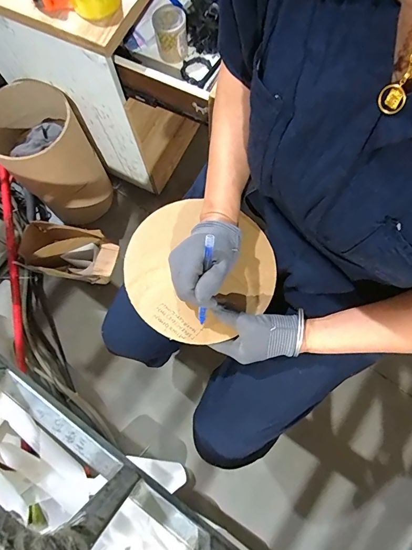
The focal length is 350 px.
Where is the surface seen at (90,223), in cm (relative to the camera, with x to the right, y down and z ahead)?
(-37.1, -16.4, 111.7)

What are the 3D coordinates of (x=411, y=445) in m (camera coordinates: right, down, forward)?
(0.551, 0.458, 0.937)

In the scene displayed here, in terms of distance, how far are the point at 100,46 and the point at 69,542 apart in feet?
2.341

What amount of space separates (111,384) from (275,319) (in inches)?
27.60

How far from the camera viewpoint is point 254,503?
0.897 meters

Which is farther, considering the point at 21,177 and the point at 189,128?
the point at 189,128

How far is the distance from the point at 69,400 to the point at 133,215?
569mm

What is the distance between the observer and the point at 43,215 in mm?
1133

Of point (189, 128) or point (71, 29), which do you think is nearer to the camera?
point (71, 29)

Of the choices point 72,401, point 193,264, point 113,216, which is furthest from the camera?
point 113,216

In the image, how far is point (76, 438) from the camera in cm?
65.6

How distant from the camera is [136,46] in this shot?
770mm

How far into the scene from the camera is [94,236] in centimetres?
92.8

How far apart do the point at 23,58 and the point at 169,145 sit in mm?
419

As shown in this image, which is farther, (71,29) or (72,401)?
(72,401)

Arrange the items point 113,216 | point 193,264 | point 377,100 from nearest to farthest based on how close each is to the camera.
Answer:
point 377,100 < point 193,264 < point 113,216

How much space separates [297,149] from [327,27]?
0.083 metres

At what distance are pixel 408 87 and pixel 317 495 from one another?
0.987 m

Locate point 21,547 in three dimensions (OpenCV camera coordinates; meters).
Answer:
(-0.171, 0.253, 0.324)

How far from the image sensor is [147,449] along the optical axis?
942 mm

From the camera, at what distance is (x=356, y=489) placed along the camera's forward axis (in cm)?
89.9

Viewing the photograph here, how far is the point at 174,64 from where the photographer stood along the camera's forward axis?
0.773 metres

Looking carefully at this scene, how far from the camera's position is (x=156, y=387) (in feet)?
3.179
